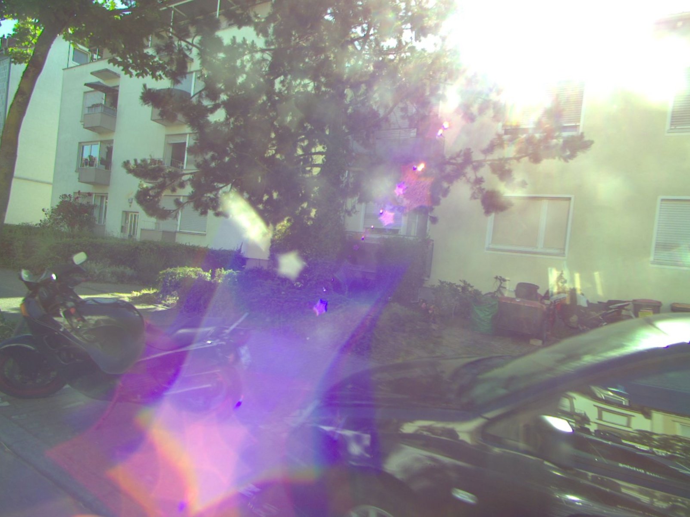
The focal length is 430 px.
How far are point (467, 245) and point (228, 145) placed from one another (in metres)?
8.51

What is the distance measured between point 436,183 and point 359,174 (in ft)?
6.01

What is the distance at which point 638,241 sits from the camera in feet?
35.6

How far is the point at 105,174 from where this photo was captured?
22497 mm

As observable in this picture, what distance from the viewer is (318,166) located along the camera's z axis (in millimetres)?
9500

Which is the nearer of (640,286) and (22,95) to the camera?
(22,95)

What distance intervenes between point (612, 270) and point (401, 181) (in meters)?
5.99

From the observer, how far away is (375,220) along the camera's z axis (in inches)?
580

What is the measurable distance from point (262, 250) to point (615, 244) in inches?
501

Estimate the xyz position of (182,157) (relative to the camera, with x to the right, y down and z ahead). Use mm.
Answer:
(-8137, -4856, 21252)

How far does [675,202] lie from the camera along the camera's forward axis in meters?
10.6

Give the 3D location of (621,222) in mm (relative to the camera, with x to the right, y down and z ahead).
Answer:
(7097, -888, 11058)

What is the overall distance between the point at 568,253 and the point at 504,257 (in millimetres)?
1646

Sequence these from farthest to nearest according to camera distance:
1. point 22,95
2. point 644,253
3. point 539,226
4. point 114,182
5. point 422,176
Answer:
point 114,182, point 539,226, point 644,253, point 422,176, point 22,95

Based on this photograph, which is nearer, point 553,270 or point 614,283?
point 614,283

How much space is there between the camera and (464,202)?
1310 cm

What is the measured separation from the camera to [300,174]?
28.7 feet

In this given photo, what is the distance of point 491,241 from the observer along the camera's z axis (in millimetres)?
12778

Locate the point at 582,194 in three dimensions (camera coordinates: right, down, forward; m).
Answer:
(6.35, -1.65, 11.53)

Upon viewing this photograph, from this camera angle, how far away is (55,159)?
30886 mm

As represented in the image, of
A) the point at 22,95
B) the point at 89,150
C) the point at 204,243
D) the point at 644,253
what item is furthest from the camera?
the point at 89,150

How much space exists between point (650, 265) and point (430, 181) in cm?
652

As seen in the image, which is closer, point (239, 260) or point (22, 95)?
point (22, 95)
